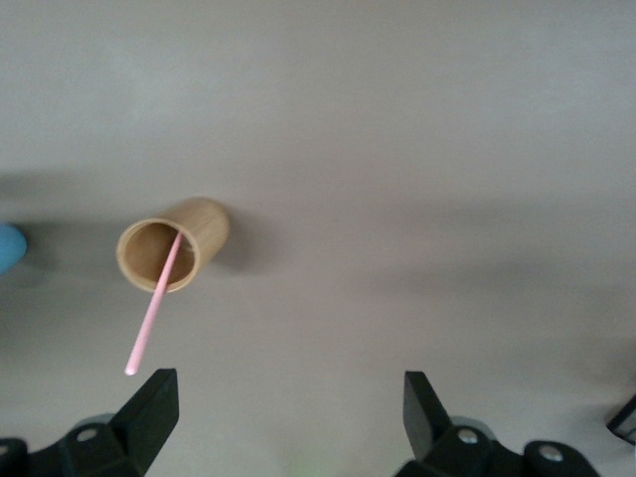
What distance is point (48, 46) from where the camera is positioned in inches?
17.49

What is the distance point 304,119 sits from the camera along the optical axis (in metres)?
0.462

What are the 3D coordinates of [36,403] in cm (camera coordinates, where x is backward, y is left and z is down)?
(-58.5, 43.6, 25.2)

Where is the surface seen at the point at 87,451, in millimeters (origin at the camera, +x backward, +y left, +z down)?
(-99, 61, 55)

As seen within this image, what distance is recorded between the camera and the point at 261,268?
0.517 meters

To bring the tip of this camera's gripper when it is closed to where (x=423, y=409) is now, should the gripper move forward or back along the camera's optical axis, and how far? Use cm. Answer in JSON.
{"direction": "back", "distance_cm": 4.4}

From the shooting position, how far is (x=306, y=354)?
1.815 ft

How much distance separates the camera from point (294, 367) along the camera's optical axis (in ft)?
1.836

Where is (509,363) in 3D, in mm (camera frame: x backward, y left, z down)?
(-551, -272, 178)

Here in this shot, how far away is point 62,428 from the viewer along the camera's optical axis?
1.962ft

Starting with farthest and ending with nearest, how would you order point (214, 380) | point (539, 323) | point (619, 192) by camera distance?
point (214, 380) > point (539, 323) > point (619, 192)

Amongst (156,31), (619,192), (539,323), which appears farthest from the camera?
(539,323)

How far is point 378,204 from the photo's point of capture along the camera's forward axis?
0.489m

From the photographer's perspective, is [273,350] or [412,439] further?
[273,350]

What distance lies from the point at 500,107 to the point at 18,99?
1.903 feet

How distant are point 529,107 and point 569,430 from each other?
0.486 m

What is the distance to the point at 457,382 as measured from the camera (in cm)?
56.2

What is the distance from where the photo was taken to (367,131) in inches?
18.31

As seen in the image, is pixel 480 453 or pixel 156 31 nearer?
pixel 480 453

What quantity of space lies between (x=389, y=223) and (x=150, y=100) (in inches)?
12.95

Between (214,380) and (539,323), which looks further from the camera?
(214,380)

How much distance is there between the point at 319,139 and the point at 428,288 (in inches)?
9.65

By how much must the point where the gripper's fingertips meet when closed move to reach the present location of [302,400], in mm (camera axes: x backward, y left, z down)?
(-412, 16, 182)

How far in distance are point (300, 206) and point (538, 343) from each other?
0.388 m

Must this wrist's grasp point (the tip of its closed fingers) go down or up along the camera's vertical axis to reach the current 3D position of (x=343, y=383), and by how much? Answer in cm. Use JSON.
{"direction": "down", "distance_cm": 15.1}

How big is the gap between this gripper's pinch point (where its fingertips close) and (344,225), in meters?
0.346

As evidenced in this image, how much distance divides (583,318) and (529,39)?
37.4 cm
